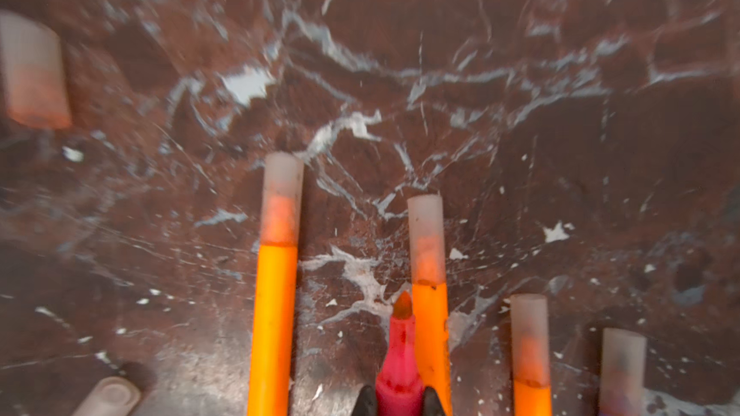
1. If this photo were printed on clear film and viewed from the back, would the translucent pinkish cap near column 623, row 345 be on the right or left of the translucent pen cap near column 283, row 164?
Left
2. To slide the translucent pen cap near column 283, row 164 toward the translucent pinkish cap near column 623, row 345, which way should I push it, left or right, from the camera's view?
Right
